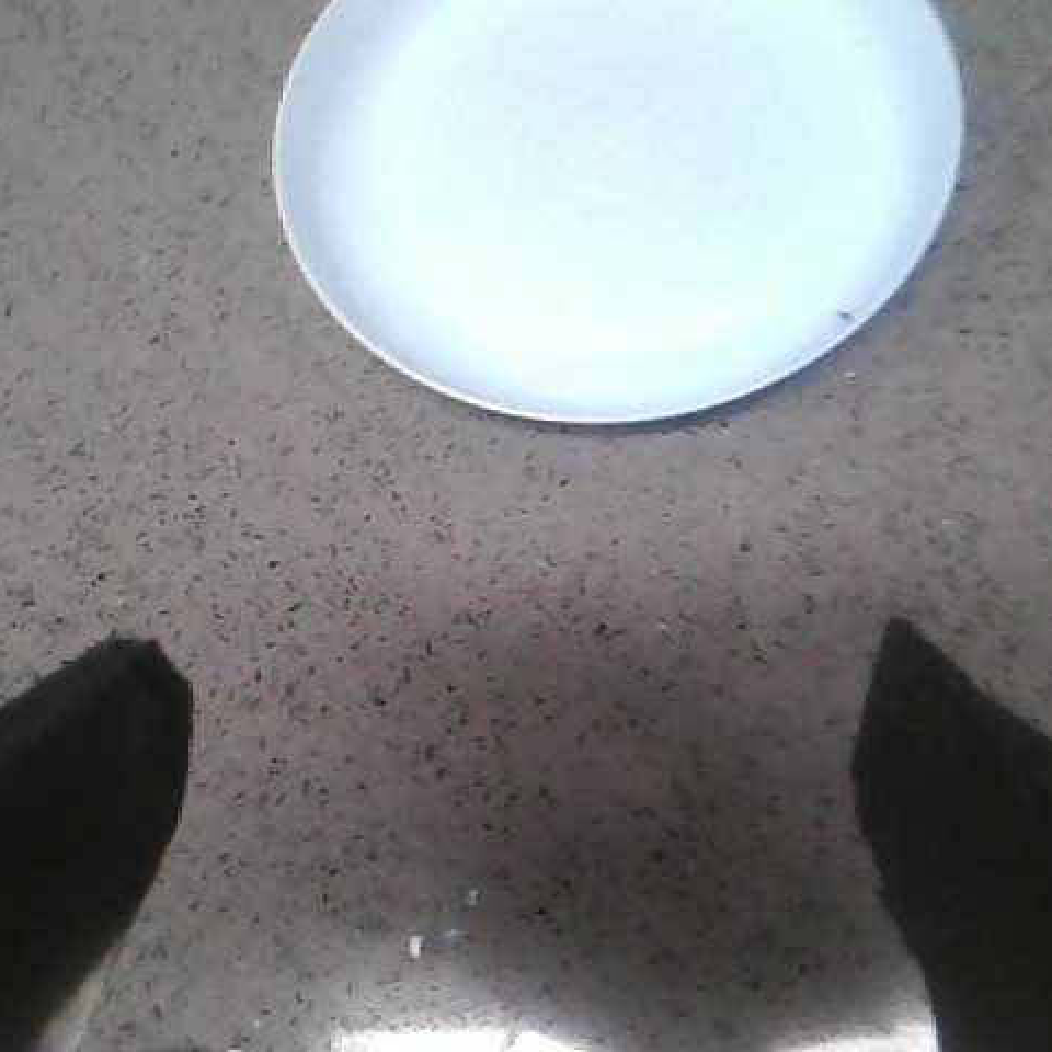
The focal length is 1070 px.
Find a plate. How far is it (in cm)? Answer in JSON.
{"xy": [577, 209], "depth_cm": 30.5}
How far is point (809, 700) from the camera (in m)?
0.245
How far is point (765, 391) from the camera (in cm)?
27.6
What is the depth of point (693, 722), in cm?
24.7
